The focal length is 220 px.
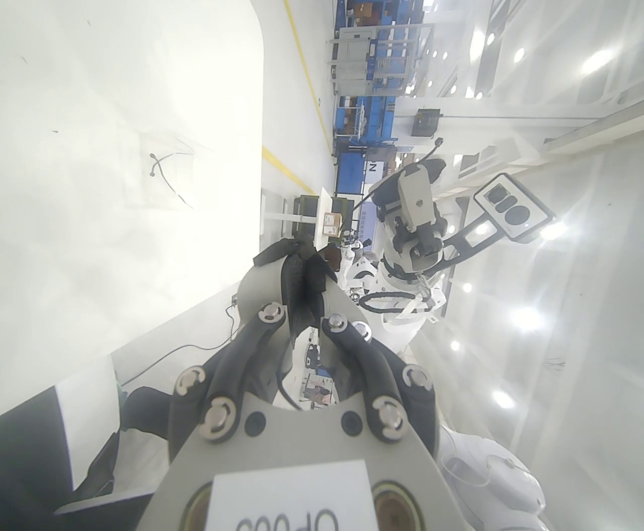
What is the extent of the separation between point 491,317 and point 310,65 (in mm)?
5312

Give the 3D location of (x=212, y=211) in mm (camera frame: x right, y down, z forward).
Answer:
(-187, -100, 428)

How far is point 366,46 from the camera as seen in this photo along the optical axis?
4201mm

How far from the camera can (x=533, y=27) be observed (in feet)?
12.74

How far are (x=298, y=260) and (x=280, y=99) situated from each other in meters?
2.84

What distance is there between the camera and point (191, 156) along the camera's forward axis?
0.36 m

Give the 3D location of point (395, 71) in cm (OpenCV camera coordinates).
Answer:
(172.8, -387.6, 451.3)

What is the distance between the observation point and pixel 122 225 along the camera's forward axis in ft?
0.87

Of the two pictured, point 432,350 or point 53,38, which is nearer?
point 53,38

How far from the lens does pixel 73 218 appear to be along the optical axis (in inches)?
8.61

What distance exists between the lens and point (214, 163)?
1.360ft

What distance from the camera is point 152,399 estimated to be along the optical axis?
2.892 ft

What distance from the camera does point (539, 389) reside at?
3.42m

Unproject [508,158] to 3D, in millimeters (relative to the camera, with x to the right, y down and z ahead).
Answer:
(3885, -2068, 4389)

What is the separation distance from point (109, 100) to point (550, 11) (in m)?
6.66

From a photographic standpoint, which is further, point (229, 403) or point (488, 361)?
point (488, 361)

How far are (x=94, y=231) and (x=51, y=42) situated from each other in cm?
16.0

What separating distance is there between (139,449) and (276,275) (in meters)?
1.59

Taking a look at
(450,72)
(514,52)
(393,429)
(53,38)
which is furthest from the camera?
(450,72)

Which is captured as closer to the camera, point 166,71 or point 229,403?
point 229,403

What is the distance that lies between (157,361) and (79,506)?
85.2 centimetres

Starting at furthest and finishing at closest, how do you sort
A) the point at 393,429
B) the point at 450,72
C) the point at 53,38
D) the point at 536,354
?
the point at 450,72 → the point at 536,354 → the point at 53,38 → the point at 393,429

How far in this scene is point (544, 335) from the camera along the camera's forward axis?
347.9 cm
